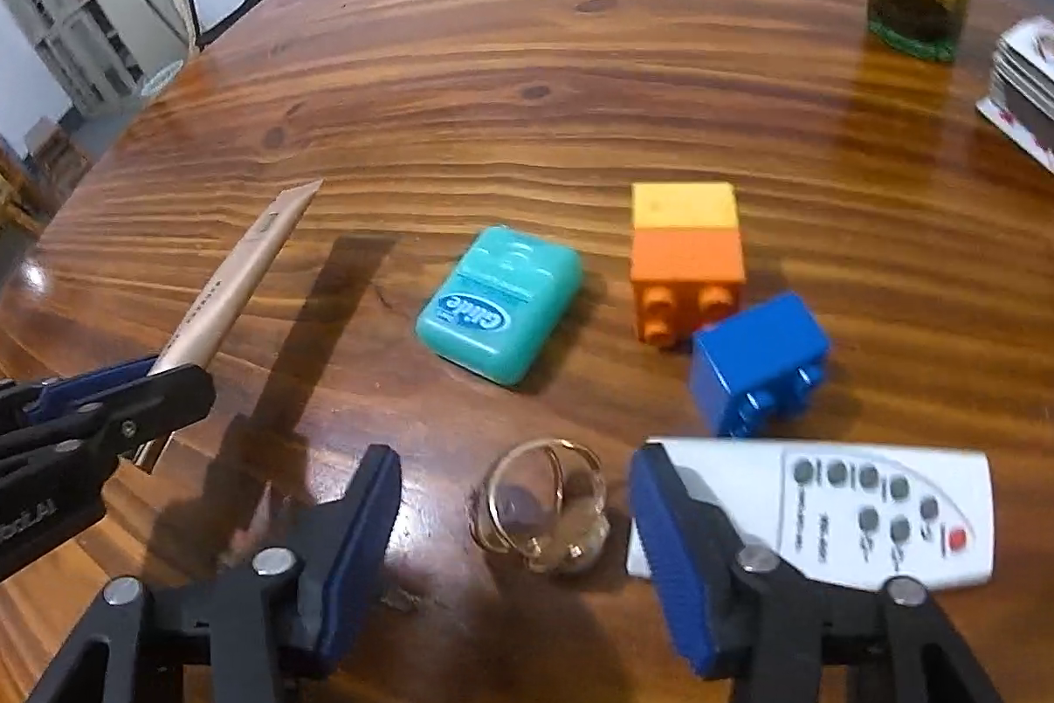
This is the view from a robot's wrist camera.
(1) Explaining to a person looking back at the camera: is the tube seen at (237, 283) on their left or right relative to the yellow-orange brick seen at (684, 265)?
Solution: Right.
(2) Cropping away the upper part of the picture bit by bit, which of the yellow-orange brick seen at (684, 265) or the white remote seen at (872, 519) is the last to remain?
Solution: The white remote.
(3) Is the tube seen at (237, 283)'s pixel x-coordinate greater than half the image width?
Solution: No.
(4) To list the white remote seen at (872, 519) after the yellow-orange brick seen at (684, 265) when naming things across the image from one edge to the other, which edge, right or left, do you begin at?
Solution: Left.
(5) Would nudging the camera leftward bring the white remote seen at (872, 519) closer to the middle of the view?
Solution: No.
